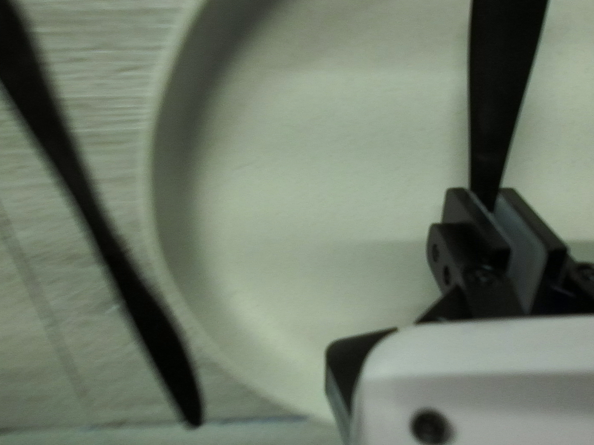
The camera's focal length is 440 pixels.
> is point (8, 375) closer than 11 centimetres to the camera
Nope
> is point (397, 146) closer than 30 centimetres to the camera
Yep
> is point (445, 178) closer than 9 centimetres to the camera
Nope
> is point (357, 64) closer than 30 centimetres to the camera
Yep
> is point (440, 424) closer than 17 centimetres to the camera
Yep
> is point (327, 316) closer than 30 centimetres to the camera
Yep
